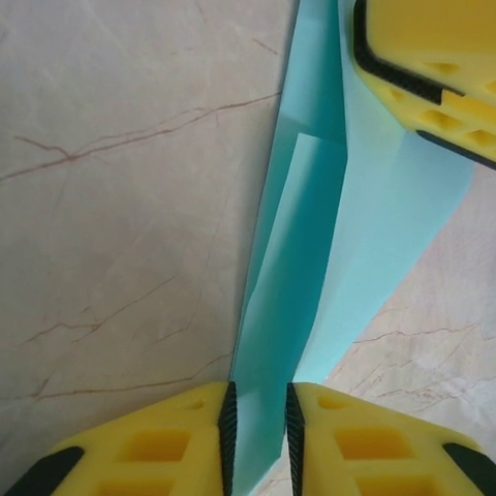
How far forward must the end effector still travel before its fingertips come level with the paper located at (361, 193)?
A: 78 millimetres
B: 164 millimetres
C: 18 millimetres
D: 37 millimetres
D
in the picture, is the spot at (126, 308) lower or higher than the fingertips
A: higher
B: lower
A
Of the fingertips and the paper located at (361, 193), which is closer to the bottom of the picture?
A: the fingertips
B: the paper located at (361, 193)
A
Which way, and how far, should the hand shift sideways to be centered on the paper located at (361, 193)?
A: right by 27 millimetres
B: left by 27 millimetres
A
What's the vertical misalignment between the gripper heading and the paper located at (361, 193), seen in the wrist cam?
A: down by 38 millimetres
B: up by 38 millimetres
B
